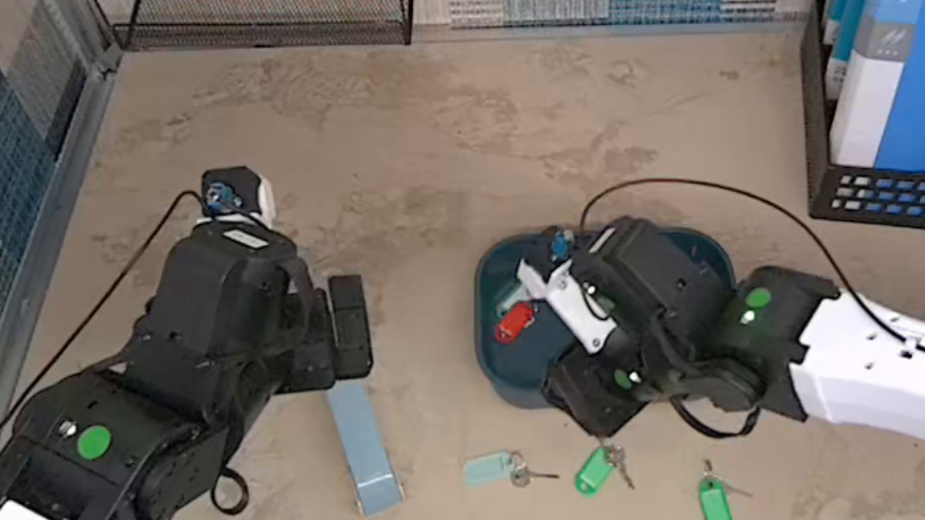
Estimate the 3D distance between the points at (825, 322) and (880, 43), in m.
0.43
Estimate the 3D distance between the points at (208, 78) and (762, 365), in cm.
84.5
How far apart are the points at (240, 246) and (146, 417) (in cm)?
9.7
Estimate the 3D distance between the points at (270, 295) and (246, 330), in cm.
2.1
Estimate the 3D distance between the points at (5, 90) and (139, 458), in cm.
75.0
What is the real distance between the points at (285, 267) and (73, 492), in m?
0.14
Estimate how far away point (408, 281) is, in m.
1.02
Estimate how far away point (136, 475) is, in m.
0.45
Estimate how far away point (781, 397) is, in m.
0.58
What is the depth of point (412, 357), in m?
0.96
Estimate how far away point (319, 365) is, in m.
0.64
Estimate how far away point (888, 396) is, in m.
0.53
